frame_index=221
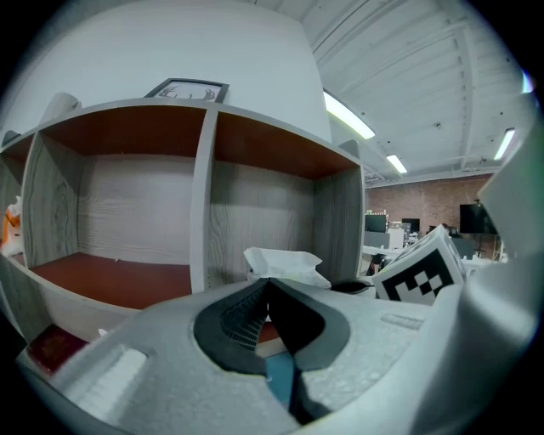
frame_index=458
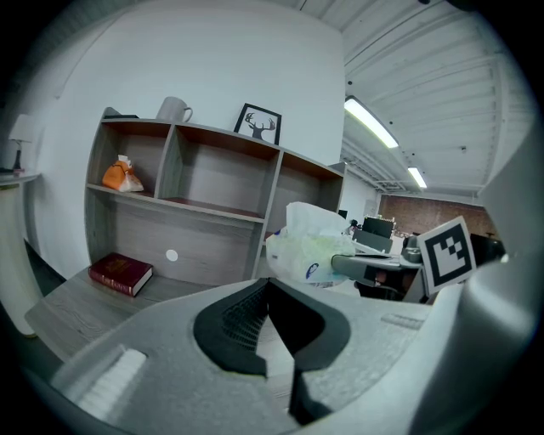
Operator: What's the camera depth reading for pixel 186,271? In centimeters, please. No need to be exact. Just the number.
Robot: 44
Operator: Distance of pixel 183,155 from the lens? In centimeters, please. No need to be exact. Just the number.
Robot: 36
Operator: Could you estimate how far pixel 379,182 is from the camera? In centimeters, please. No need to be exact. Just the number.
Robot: 346
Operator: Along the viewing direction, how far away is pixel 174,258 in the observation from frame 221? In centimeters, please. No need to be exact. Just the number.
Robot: 19
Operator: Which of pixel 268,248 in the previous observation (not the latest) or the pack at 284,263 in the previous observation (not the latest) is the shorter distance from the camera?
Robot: pack at 284,263 in the previous observation (not the latest)
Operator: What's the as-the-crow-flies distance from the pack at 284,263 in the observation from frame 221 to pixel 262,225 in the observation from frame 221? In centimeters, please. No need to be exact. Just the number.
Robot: 10
